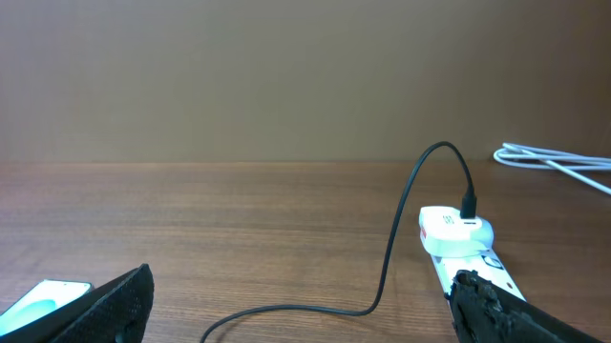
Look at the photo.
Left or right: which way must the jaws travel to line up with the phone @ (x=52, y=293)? left
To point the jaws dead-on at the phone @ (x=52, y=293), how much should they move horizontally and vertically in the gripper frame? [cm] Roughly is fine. left: 28 cm, down: 19 cm
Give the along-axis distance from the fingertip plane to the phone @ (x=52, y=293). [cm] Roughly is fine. about 18 cm
